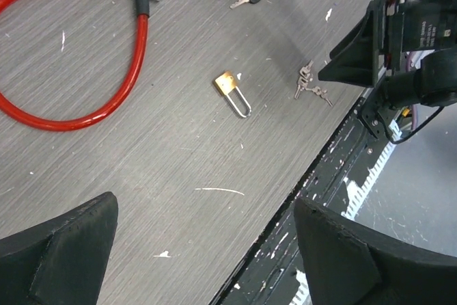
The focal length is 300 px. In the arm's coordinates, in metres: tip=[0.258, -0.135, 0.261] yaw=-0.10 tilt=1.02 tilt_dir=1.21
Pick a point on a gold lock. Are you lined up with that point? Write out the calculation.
Gold lock: pixel (226, 82)
Where the gripper would land, going straight down: (130, 196)
Error right in the image ≈ 0.128 m
Error up in the image ≈ 0.164 m
Image right, in the arm's axes = (cos(yaw), sin(yaw)) = (cos(-0.10), sin(-0.10)) = (0.995, -0.100)
Image up, in the arm's axes = (-sin(yaw), cos(yaw)) = (0.100, 0.995)
Move = error right · image right + error up · image up = 0.128 · (0.995, -0.100) + 0.164 · (0.100, 0.995) = (0.144, 0.150) m
New position = tip + move = (0.258, -0.135) + (0.144, 0.150) = (0.402, 0.015) m
Length of the move = √(0.144² + 0.150²) = 0.208 m
Lined up (within 0.02 m)? 0.208 ≥ 0.02, so no
